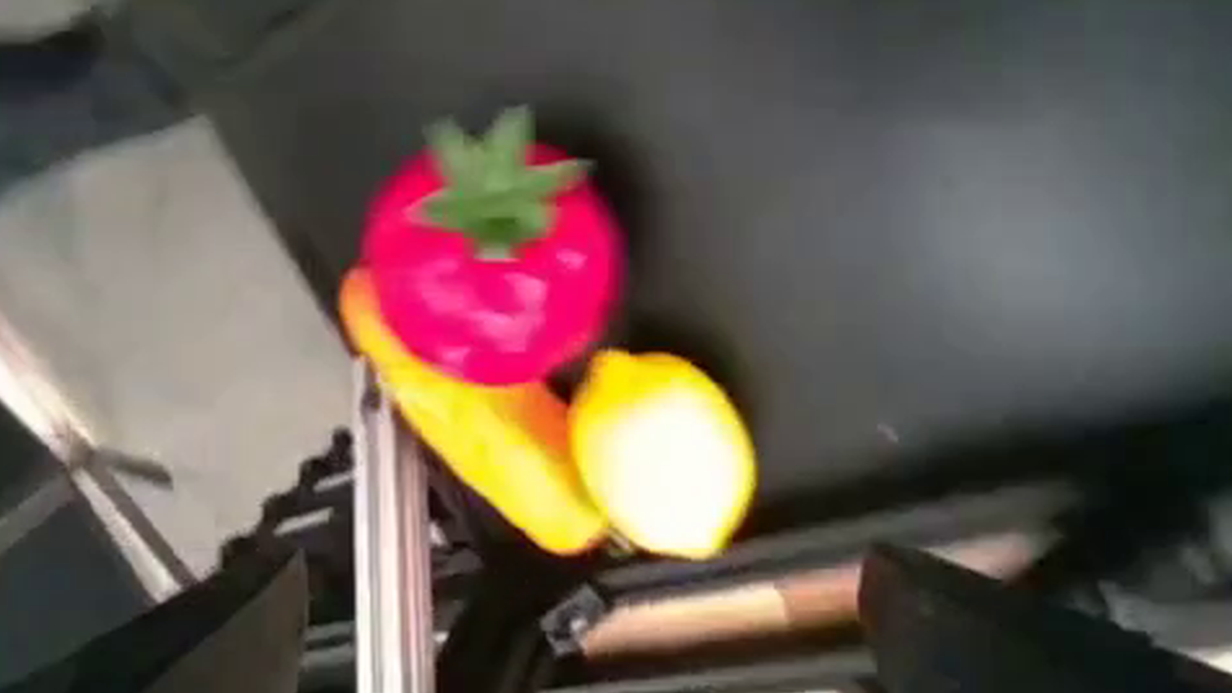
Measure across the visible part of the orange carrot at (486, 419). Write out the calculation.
Real size ~ 11.6 cm
Opposite edges: (345, 298), (607, 522)
Size in pixels = sqrt((607 - 345)**2 + (522 - 298)**2) = 345 px
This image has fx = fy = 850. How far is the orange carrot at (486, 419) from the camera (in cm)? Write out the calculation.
Distance from the camera = focal length * real size / size in pixels = 850 * 11.6 / 345 = 28.6 cm
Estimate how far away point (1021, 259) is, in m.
0.224
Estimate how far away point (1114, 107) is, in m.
0.199
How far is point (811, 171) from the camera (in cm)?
23.1
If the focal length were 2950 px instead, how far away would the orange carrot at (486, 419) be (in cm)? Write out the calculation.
Distance from the camera = focal length * real size / size in pixels = 2950 * 11.6 / 345 = 99.2 cm
